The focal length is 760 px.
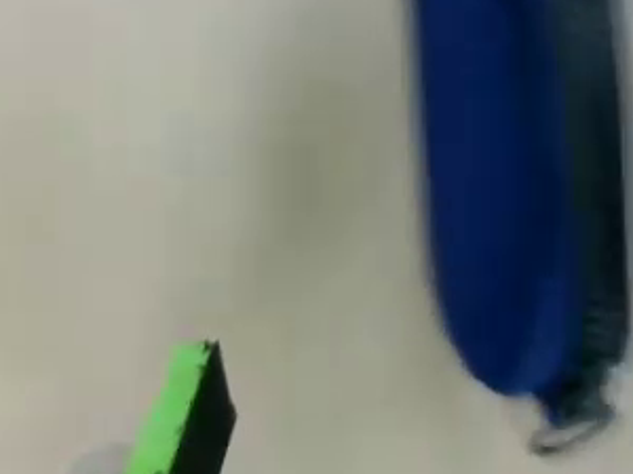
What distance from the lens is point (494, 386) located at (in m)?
0.303

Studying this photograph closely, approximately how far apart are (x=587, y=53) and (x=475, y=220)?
0.296 feet

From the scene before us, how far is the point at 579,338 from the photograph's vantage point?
0.265 meters

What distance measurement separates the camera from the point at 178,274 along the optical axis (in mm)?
338

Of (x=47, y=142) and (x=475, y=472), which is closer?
(x=47, y=142)

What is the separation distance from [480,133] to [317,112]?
0.235ft

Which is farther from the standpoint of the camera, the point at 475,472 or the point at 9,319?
the point at 475,472

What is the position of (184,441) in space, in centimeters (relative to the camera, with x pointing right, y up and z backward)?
(-2.1, -3.2, -11.7)

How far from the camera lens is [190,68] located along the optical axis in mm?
312

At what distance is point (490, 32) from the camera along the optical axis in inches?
10.68

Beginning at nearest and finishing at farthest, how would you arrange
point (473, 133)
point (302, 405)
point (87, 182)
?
point (473, 133)
point (87, 182)
point (302, 405)

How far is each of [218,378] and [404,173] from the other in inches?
8.10

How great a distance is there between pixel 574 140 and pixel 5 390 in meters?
0.283

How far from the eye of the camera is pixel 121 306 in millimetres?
341

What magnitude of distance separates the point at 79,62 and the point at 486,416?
0.831 ft

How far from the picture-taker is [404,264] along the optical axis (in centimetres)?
34.3

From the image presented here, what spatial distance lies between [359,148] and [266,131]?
40 millimetres

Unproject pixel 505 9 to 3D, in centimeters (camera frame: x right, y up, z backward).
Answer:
(6.7, 8.1, -25.9)

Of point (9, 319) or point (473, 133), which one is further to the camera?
point (9, 319)

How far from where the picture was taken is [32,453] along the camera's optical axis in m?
0.364

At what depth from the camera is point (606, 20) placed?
22.9 centimetres

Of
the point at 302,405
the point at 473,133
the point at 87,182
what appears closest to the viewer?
the point at 473,133

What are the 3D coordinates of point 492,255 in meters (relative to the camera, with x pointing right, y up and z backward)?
(0.068, -0.008, -0.295)
